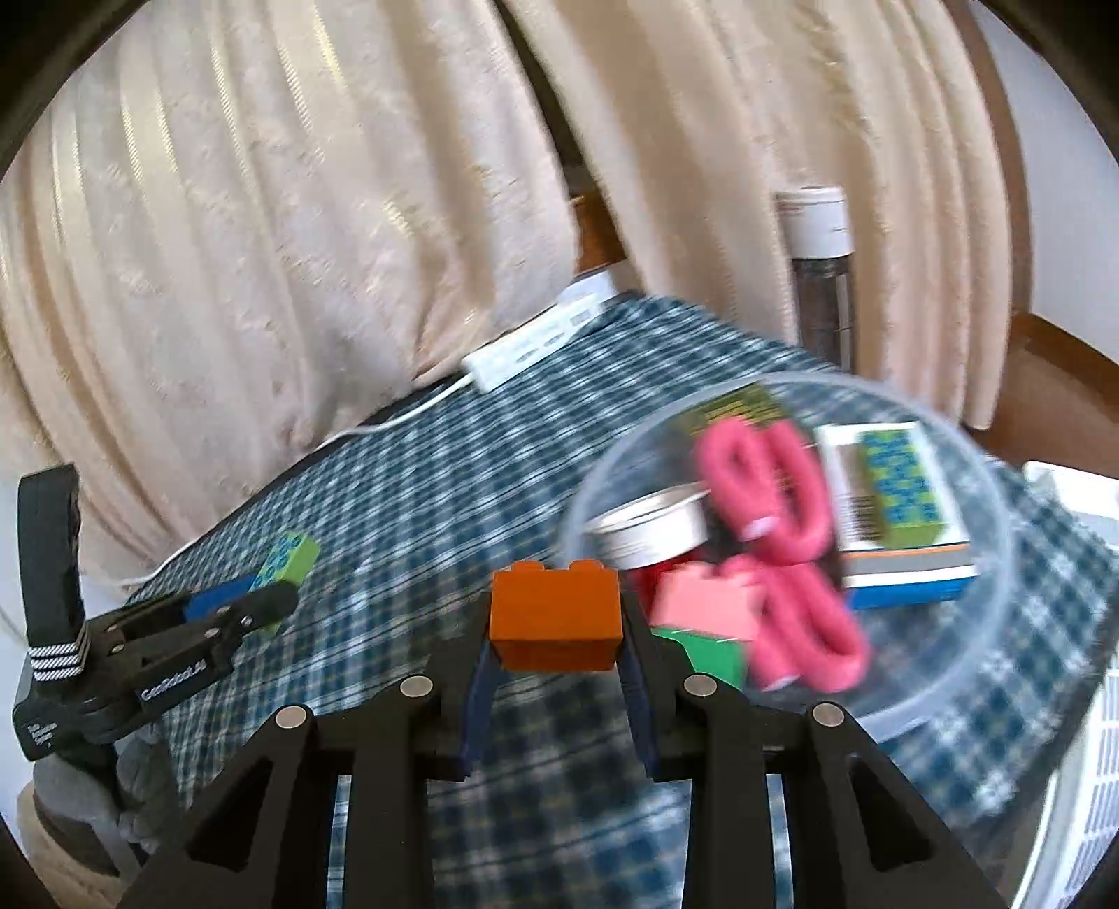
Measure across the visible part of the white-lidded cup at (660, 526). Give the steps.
Actual span ≈ 5.0 cm
Opposite edges: (600, 547), (703, 512)
Span in the image = sqrt((703 - 600)^2 + (547 - 512)^2) = 109 px
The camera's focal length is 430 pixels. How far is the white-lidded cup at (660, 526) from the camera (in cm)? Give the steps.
Depth = focal length * actual span / span in the image = 430 * 5.0 / 109 = 19.7 cm
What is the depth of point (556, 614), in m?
0.098
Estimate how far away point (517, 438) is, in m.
0.368
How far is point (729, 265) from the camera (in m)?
0.480
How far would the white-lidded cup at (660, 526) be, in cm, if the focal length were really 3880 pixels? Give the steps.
Depth = focal length * actual span / span in the image = 3880 * 5.0 / 109 = 178.0 cm
